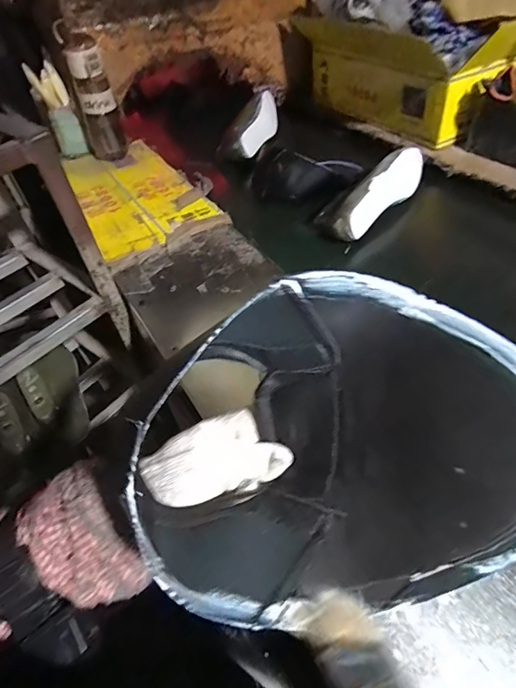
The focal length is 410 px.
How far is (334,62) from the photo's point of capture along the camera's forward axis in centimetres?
98.8

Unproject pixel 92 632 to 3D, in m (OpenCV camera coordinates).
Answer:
(-0.111, 0.195, 0.275)

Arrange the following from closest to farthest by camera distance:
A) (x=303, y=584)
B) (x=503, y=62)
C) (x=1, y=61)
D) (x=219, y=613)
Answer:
(x=219, y=613)
(x=303, y=584)
(x=503, y=62)
(x=1, y=61)

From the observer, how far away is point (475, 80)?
767mm

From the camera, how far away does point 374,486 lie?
253 mm

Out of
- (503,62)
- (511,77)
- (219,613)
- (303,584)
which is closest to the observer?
(219,613)

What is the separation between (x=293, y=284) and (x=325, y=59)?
1.008 metres

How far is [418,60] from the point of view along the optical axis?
0.795m

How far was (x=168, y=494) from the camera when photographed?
276 millimetres

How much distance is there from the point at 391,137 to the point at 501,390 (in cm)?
83.8

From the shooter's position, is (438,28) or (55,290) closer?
(55,290)

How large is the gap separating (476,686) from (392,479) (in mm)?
174

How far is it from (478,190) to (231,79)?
63.3cm

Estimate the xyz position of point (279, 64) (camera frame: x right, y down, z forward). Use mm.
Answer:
(55, -699, 1021)

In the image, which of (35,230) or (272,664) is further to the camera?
(35,230)

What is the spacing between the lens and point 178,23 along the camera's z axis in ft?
2.850

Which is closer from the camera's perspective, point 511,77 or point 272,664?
point 272,664

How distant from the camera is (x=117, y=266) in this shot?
2.096 ft

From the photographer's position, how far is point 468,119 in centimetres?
80.1

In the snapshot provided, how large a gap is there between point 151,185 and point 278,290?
68.4 centimetres

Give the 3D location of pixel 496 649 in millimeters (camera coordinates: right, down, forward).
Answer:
(174, 222, 296)

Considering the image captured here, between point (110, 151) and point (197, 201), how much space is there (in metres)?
0.372

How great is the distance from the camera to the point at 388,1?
75.3 centimetres
